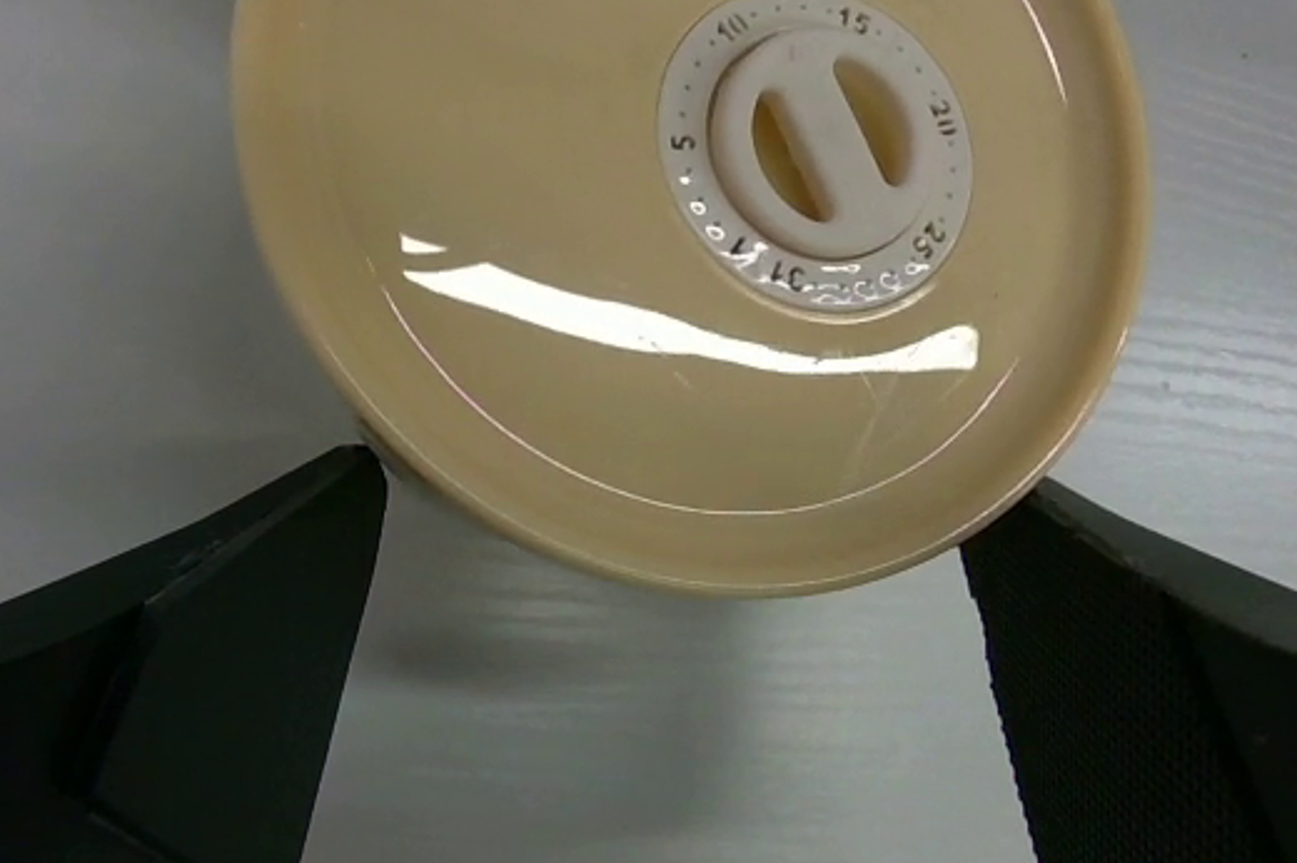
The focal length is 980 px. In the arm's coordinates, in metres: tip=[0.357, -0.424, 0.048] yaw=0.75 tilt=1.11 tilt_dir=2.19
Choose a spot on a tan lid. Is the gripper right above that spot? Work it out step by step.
Tan lid: pixel (497, 66)
Going straight down, the gripper lands at: (657, 468)
Gap right in the picture ≈ -0.028 m
Gap up in the picture ≈ 0.043 m
Picture right, in the arm's axes = (cos(yaw), sin(yaw)) = (cos(0.75), sin(0.75)) = (0.732, 0.682)
Picture up, in the arm's axes = (-sin(yaw), cos(yaw)) = (-0.682, 0.732)
Move = gap right × picture right + gap up × picture up = -0.028 × (0.732, 0.682) + 0.043 × (-0.682, 0.732) = (-0.050, 0.012) m
Goal = tip + move = (0.357, -0.424) + (-0.050, 0.012) = (0.307, -0.412) m
Length of the move = √((-0.050)² + 0.012²) = 0.051 m
Lined up (within 0.02 m)? 0.051 ≥ 0.02, so no
